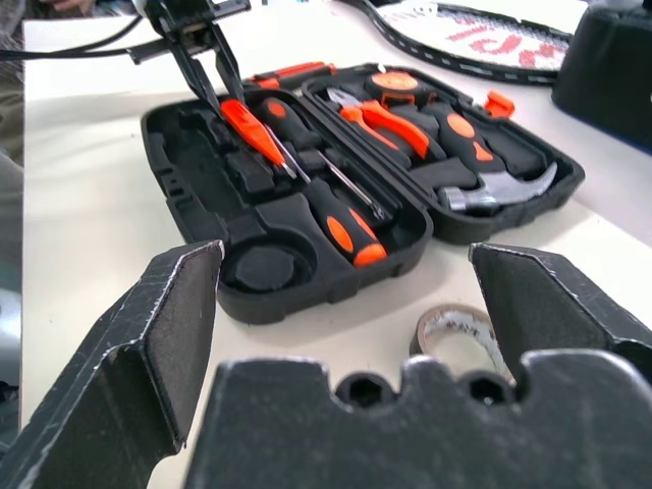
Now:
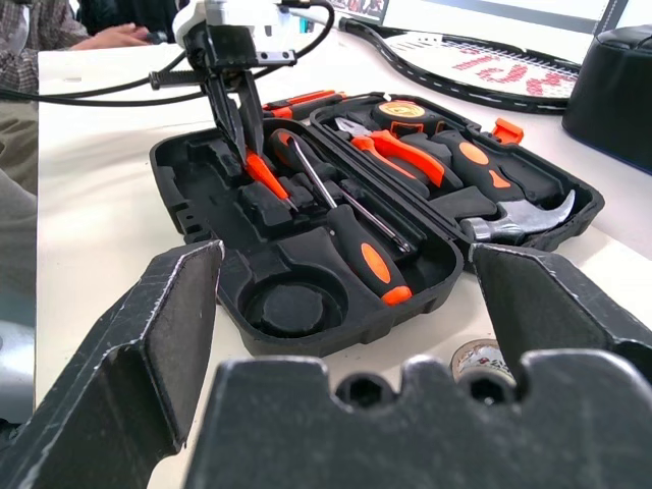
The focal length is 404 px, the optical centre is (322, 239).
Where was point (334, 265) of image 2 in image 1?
[309, 229]
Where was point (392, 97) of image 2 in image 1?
[387, 68]
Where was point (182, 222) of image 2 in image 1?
[167, 185]
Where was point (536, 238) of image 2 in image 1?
[509, 209]
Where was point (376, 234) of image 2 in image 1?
[354, 202]
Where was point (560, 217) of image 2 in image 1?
[538, 190]
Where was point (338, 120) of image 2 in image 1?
[330, 91]
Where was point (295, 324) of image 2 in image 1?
[267, 284]
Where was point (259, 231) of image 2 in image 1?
[242, 197]
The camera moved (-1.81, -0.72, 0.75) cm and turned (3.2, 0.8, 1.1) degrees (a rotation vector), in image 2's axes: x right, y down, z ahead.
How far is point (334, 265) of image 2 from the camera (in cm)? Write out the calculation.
Match in image 1: (309, 229)
Lens distortion: small
Without the rotation = (309, 229) rotated by (-3.2, -0.8, -1.1) degrees = (303, 252)
Parallax in x = 303 - 334 = -31 px
Pixels from centre = 303 - 322 = -19 px
Depth = (focal length * move right - pixels from centre * move ahead) / parallax = (404 * (-1.81) - (-19) * 0.75) / (-31) = (-731.24 - (-14.25)) / (-31) = -716.99 / (-31) = 23.1 cm
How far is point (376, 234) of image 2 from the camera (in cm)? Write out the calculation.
Match in image 1: (354, 202)
Lens distortion: small
Without the rotation = (354, 202) rotated by (-3.2, -0.8, -1.1) degrees = (348, 224)
Parallax in x = 348 - 376 = -28 px
Pixels from centre = 348 - 322 = 26 px
Depth = (focal length * move right - pixels from centre * move ahead) / parallax = (404 * (-1.81) - 26 * 0.75) / (-28) = (-731.24 - 19.5) / (-28) = -750.74 / (-28) = 26.8 cm
